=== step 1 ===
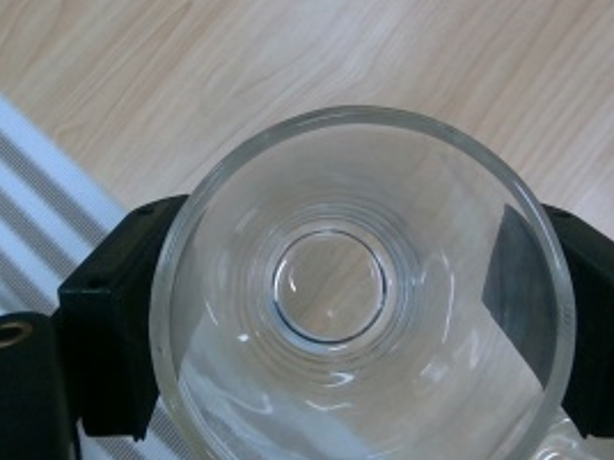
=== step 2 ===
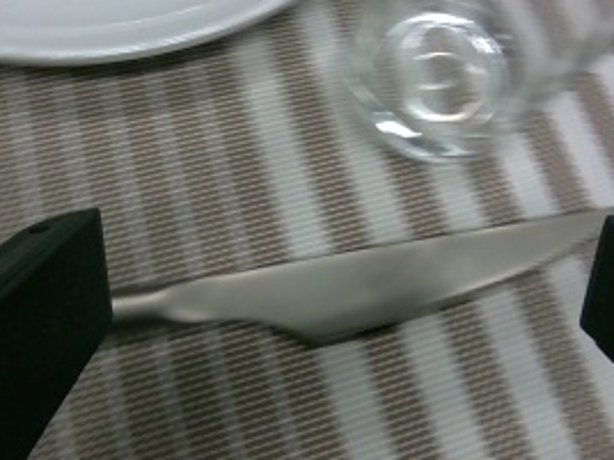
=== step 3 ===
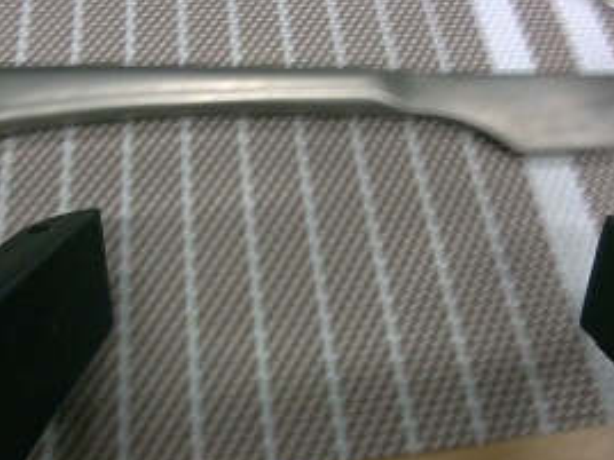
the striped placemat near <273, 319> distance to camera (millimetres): 98
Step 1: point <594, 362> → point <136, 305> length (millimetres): 71
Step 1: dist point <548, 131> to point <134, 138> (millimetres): 216
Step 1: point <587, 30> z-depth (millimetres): 258
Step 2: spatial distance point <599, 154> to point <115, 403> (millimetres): 155
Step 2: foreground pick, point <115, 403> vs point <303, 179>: point <115, 403>
